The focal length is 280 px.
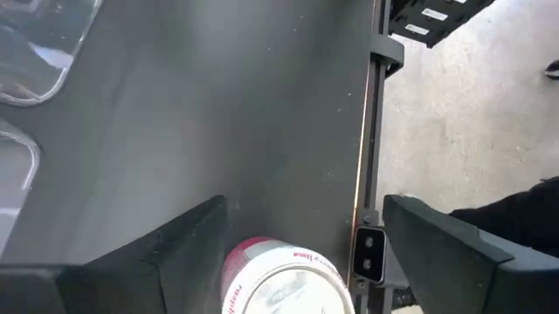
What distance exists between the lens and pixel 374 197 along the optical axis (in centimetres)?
26.8

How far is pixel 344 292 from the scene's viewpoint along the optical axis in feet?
0.423

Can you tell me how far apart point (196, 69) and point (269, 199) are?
13.2 cm

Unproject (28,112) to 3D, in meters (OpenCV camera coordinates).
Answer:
(-0.195, -0.037, 0.215)

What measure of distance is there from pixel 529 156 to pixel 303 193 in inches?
70.05

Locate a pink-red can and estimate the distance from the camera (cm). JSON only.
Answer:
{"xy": [284, 279], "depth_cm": 12.7}

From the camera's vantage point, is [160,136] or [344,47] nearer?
[160,136]

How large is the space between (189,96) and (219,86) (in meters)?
0.027

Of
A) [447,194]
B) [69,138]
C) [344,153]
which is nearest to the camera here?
[69,138]

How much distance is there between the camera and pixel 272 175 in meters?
0.250

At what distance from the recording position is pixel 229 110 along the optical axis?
25.2cm

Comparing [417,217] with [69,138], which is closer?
[417,217]

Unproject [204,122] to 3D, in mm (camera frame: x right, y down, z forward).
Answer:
(-67, -33, 245)

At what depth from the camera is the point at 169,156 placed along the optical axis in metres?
0.234

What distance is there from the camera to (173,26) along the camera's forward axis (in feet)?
0.830

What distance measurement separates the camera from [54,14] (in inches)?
9.06

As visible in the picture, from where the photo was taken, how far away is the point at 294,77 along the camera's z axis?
0.272 metres

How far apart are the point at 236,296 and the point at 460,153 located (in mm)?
1545
